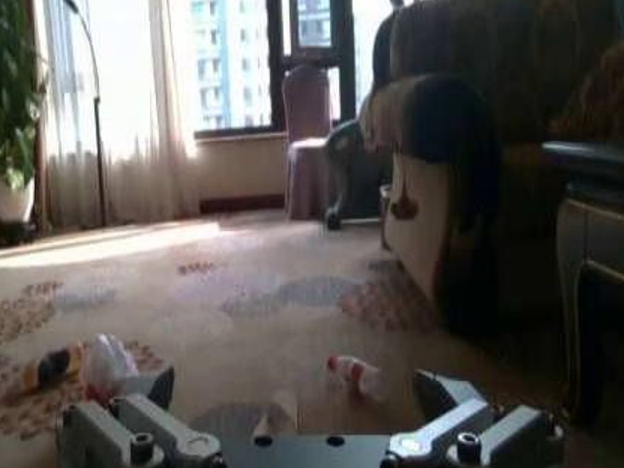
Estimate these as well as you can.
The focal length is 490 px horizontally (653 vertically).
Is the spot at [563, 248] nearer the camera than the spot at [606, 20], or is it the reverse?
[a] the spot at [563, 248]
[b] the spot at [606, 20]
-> a
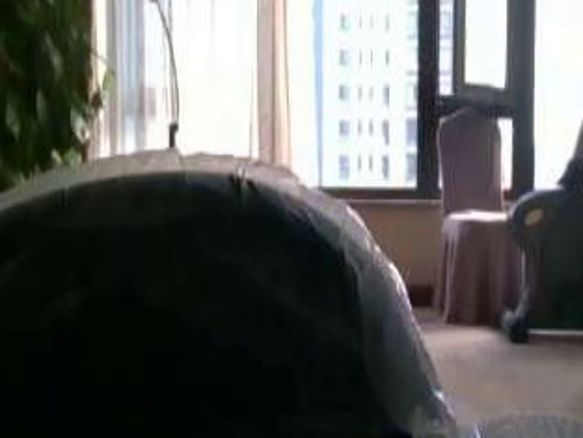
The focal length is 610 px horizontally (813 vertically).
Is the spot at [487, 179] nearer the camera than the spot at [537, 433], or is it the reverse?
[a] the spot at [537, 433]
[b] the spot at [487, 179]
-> a
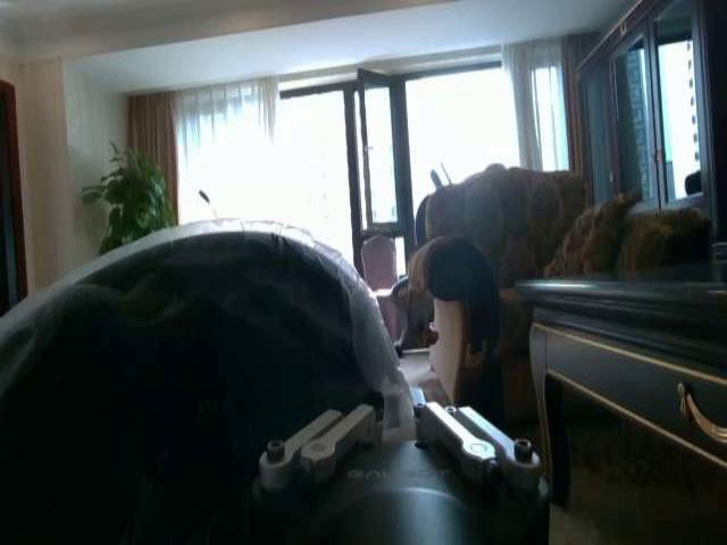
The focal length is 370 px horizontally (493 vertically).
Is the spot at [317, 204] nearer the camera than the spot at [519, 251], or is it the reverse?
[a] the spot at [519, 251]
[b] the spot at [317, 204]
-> a
